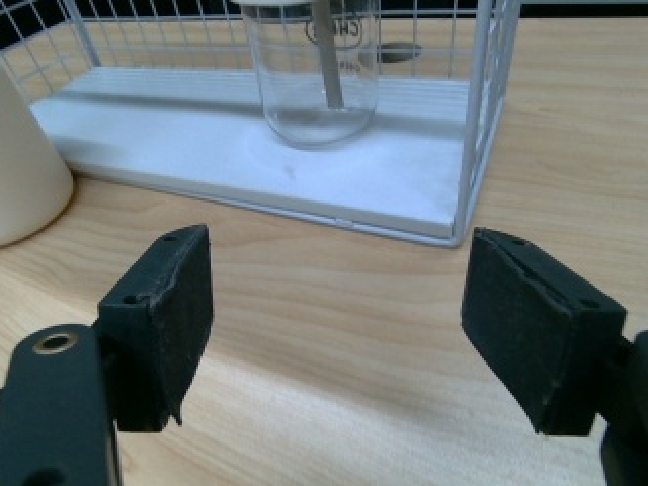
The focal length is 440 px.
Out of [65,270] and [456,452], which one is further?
[65,270]

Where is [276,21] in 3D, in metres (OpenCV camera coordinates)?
(-0.023, -0.108, 0.213)

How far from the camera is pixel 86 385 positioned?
56 millimetres

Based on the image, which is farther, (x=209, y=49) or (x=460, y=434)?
(x=209, y=49)

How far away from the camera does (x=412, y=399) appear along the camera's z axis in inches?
6.58

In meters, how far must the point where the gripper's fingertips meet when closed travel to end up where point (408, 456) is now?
0.082

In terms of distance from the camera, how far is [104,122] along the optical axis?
0.340 m

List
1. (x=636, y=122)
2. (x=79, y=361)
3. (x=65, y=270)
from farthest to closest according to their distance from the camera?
(x=636, y=122)
(x=65, y=270)
(x=79, y=361)

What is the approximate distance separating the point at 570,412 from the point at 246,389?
130 millimetres

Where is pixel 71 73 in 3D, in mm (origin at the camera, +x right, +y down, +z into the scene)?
(-282, -189, 476)

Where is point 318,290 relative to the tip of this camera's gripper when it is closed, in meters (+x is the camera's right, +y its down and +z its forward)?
(-0.006, 0.016, 0.097)

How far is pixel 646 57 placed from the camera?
0.335m

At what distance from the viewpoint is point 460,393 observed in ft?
0.547

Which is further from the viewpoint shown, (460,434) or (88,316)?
(88,316)

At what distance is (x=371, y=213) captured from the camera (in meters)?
0.222

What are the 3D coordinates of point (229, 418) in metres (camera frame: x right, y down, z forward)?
(-0.037, 0.068, 0.170)

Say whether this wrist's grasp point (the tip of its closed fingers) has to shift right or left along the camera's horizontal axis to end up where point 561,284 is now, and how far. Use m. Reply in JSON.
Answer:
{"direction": "right", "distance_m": 0.037}

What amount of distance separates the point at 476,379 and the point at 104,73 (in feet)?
1.420

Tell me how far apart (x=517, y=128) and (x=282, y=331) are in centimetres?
20.3

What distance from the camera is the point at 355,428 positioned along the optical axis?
162 millimetres

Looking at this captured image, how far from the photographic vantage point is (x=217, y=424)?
0.553 ft

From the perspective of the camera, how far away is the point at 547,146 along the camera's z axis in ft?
0.883

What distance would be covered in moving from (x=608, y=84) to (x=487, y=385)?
0.847 ft

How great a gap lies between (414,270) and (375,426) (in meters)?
0.078

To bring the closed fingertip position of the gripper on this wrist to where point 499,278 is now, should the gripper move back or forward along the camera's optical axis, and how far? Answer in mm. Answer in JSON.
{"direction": "back", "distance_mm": 23}

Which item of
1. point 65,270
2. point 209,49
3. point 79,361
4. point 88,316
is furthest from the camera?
point 209,49

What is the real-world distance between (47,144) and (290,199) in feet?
0.553
